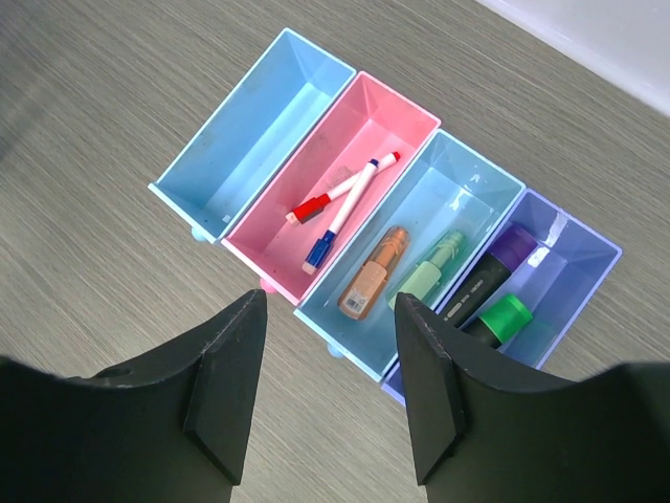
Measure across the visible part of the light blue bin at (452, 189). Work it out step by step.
Actual size ~ 16.7 cm
Edges: (335, 348), (481, 157)
Apparent size = sqrt((481 - 335)**2 + (348 - 157)**2) = 240 px
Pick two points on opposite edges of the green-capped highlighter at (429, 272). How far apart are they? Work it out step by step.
Actual size ~ 2.3 cm
Edges: (419, 263), (440, 282)
Apparent size = sqrt((440 - 419)**2 + (282 - 263)**2) = 28 px
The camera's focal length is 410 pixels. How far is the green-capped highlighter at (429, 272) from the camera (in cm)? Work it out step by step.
Distance = focal length * actual size / apparent size = 410 * 2.3 / 28 = 33.7 cm
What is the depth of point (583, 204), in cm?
34.1
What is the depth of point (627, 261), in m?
0.330
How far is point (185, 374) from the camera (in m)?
0.073
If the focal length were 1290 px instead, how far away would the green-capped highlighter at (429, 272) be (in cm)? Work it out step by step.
Distance = focal length * actual size / apparent size = 1290 * 2.3 / 28 = 106.0 cm
